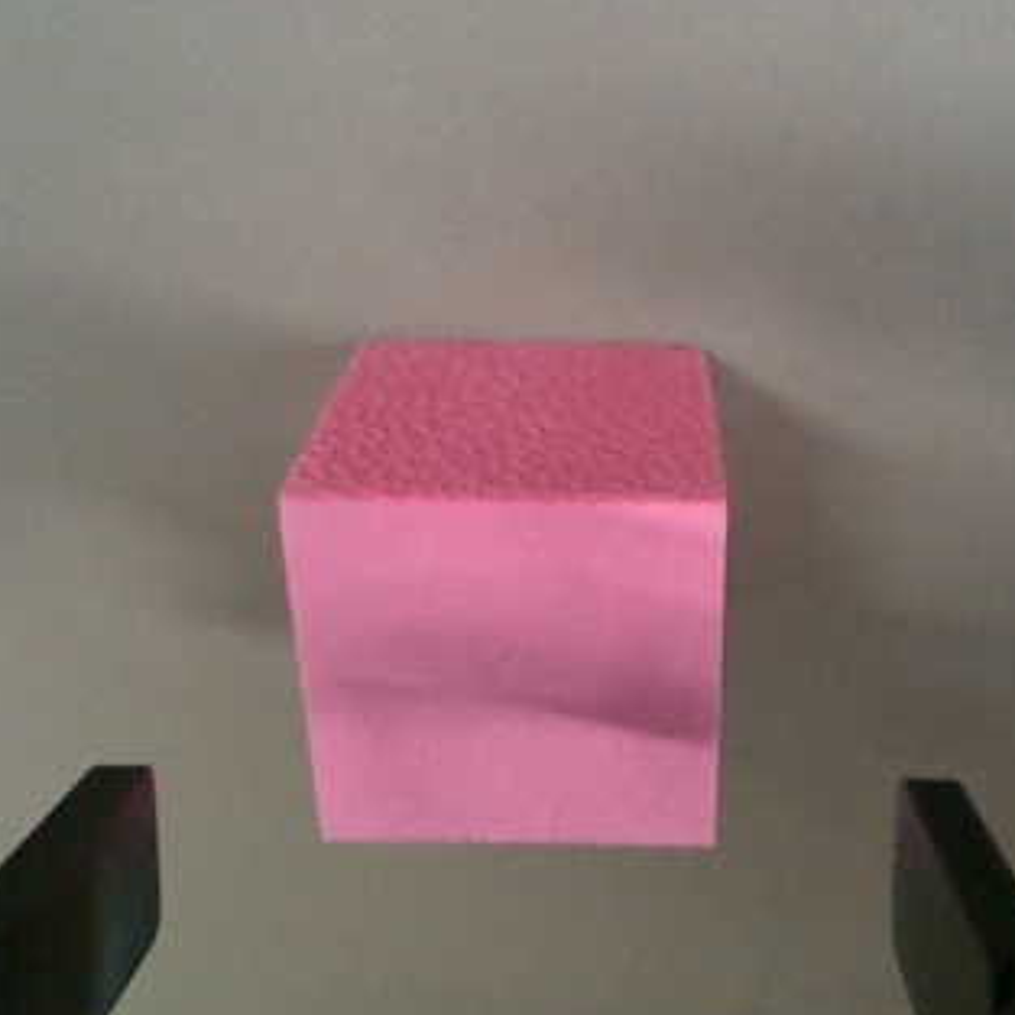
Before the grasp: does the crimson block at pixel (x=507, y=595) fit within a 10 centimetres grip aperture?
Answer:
Yes
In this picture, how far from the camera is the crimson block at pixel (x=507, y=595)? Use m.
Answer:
Looks like 0.172 metres.
